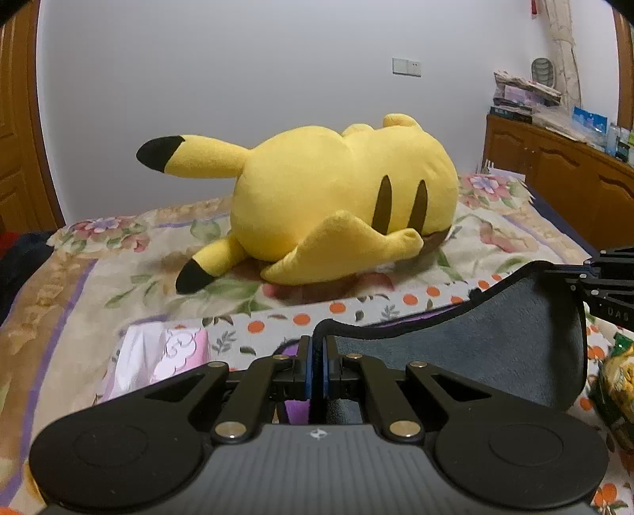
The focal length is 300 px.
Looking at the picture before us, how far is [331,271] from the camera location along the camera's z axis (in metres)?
0.40

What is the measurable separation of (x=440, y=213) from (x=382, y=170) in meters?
0.12

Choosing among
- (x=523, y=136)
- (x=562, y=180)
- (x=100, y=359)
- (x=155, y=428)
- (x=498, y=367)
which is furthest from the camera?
(x=523, y=136)

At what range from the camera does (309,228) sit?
393 mm

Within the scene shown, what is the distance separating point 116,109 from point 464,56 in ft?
6.27

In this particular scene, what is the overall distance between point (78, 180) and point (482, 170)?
2366 mm

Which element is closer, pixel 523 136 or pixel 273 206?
pixel 273 206

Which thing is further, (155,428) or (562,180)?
(562,180)

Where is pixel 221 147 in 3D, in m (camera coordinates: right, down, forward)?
(-0.139, -0.179, 0.375)

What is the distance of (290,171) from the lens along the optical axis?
385 mm

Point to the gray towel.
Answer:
[495,337]

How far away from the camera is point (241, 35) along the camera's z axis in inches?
39.42

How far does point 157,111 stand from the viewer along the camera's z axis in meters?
1.11

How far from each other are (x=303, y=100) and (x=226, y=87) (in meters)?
0.38

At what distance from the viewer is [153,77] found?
99.8 centimetres

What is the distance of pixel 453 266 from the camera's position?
0.50m

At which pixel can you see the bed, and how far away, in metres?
[79,285], 0.407 metres

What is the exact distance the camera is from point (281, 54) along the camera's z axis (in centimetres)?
110.0

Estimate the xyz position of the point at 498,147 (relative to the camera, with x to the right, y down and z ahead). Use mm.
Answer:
(1092, -776, 1441)
